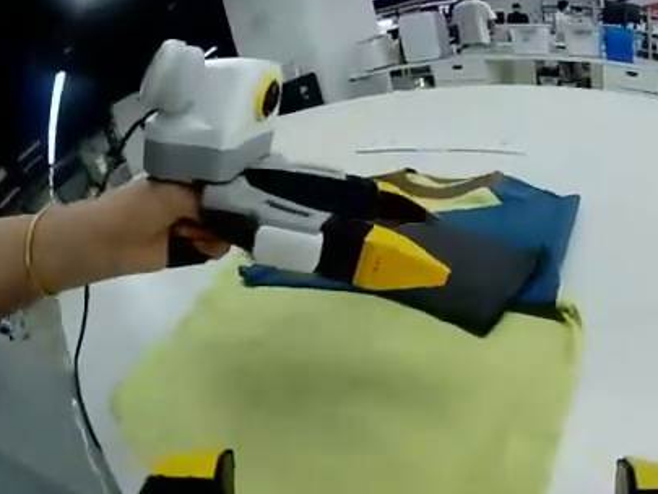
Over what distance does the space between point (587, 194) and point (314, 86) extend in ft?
9.09

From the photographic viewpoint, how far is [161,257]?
20.0 cm

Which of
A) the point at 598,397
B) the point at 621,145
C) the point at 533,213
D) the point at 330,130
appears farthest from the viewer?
the point at 330,130

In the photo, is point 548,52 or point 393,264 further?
point 548,52

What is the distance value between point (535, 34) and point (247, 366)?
2.42m

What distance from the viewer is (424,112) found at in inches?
28.99

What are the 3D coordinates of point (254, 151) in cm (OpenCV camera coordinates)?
(-4.4, -5.4, 18.6)

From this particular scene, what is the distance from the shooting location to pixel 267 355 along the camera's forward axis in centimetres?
25.2

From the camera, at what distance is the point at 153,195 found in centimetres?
17.2

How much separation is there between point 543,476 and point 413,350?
113 mm

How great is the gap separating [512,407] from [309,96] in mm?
2904

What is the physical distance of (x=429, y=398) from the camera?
0.562ft

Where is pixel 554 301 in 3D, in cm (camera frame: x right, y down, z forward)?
(14.1, 3.2, 17.9)

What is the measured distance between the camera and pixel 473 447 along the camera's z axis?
0.14m

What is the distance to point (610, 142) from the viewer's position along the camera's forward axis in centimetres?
37.2

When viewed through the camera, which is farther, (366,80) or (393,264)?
(366,80)

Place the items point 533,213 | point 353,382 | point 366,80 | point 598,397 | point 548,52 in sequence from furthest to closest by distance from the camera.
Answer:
point 366,80, point 548,52, point 533,213, point 353,382, point 598,397

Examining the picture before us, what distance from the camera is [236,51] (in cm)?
301.7

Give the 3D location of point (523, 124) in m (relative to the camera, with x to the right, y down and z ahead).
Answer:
(0.328, -0.234, 0.512)

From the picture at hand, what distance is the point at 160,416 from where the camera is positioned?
0.24 m

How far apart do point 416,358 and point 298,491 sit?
0.357ft

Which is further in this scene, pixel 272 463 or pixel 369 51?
pixel 369 51

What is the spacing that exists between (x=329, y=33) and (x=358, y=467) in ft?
10.43
